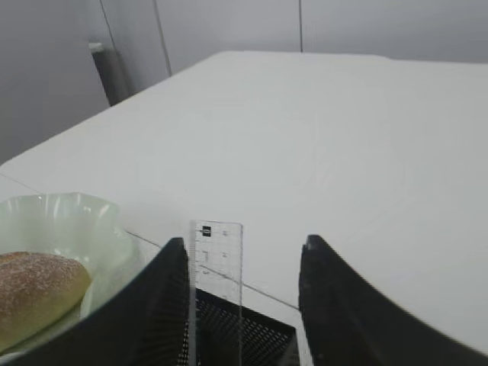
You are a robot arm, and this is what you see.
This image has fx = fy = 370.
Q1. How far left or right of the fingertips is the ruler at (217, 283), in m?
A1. Left: 0.011 m.

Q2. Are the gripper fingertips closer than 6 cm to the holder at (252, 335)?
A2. Nope.

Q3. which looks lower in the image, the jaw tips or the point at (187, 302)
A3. The point at (187, 302).

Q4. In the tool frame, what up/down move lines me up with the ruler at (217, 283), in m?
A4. Down: 0.052 m.

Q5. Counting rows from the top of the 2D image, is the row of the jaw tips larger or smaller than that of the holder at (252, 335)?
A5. Smaller.

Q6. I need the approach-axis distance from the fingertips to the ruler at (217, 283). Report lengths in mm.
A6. 42 mm.

